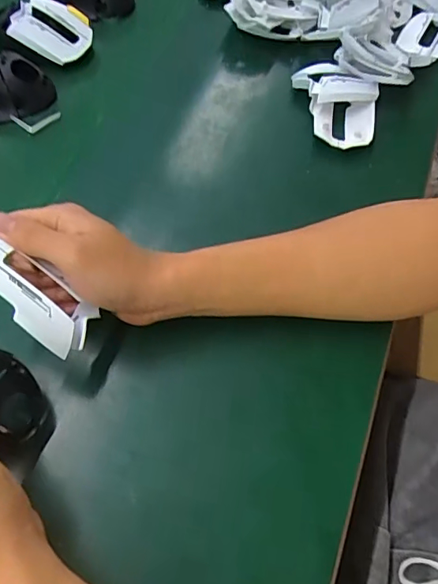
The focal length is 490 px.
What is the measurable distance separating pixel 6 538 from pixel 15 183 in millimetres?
340

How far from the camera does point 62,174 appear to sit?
48.6 cm

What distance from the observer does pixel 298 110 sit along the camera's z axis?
1.592ft

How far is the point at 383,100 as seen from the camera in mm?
492

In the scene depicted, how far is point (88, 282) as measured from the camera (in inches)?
12.10

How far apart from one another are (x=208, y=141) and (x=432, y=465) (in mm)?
361

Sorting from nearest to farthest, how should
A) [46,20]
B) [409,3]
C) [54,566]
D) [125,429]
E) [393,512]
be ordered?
1. [54,566]
2. [125,429]
3. [393,512]
4. [46,20]
5. [409,3]

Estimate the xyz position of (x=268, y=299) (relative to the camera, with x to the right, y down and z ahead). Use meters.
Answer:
(0.035, 0.006, 0.352)

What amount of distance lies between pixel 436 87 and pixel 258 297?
32.4 centimetres

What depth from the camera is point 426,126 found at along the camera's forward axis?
47.0 cm

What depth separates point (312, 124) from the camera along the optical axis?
47.6 cm

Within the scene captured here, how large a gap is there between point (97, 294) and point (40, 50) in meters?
0.33

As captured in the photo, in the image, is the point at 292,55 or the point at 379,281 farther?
the point at 292,55

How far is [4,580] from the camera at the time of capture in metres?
0.24

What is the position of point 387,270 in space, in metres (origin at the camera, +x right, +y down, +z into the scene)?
(0.117, -0.015, 0.347)

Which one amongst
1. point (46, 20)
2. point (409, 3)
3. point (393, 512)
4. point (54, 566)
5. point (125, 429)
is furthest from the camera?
point (409, 3)

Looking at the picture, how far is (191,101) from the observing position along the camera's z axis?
0.48m

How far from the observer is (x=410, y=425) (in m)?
0.49

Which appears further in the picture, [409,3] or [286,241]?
[409,3]

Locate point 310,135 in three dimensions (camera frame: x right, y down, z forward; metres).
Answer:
(0.085, -0.145, 0.466)

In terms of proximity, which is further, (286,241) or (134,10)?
(134,10)

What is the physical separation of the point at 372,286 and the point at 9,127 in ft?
1.19

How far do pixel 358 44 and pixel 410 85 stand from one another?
0.07 m
